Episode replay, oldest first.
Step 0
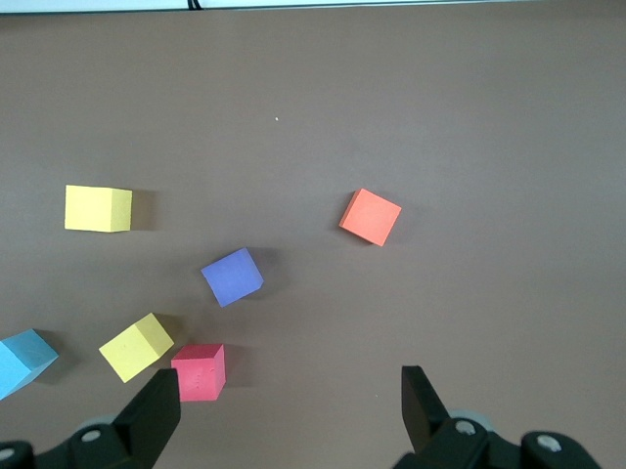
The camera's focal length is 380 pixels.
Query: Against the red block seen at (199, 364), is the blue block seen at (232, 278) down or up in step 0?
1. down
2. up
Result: 2.
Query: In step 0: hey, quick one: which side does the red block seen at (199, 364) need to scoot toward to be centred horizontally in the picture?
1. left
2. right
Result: 2.
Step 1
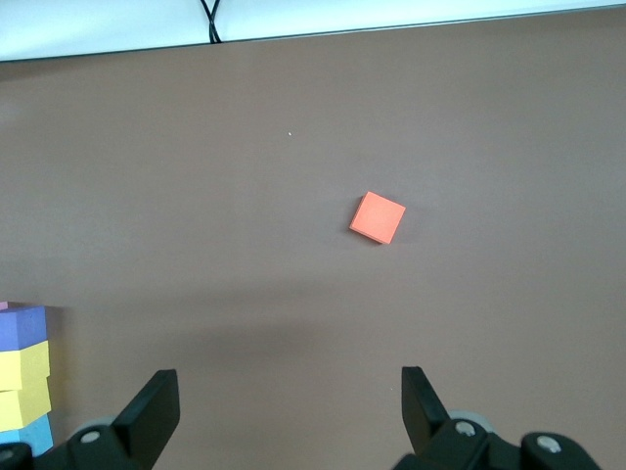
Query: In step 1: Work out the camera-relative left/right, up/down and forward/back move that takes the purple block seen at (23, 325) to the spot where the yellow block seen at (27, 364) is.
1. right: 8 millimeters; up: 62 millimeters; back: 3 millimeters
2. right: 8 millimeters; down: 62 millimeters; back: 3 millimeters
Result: 2.
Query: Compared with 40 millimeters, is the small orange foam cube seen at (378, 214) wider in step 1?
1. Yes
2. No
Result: 1.
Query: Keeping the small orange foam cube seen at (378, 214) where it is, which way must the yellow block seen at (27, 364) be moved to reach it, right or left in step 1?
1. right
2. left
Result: 1.
